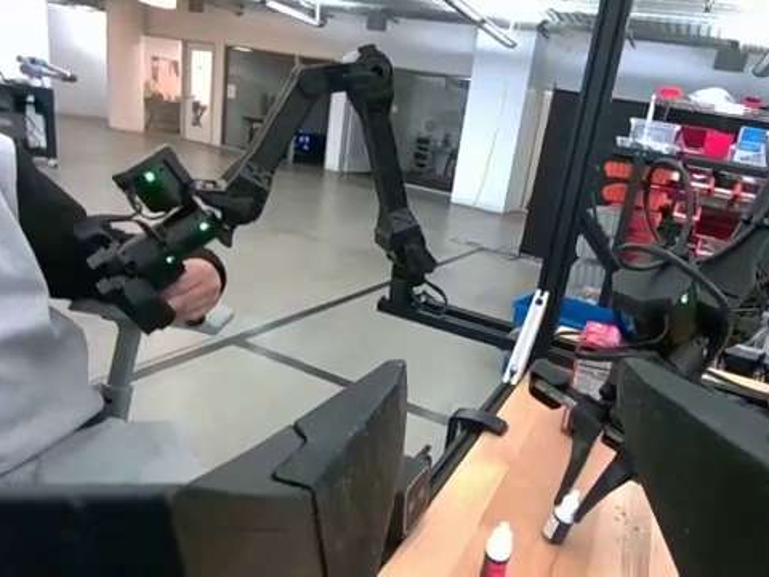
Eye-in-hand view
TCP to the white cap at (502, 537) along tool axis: 7.5 inches
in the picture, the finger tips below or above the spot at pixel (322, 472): above
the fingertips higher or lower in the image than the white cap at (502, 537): higher
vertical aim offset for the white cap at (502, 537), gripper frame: 9.5 inches down
